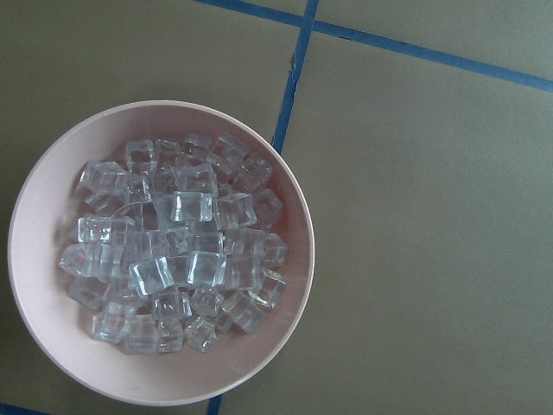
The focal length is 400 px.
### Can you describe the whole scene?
A round, pale pink bowl sits on a greyish-beige tiled surface, seen from above. It holds a pile of clear cubes that look like ice or clear plastic. Blue lines run between the tiles, and the surface to the right of the bowl is empty.

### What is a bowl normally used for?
A bowl is normally used for holding food or other loose items.

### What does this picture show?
It shows a pale pink bowl filled with clear, ice-like cubes on a tiled surface.

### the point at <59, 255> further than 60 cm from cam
No.

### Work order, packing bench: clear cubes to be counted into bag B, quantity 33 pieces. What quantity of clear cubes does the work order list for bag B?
The work order lists 33 pieces for bag B.

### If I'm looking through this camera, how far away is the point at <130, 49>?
36.0 cm.

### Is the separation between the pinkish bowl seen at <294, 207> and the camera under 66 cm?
Yes.

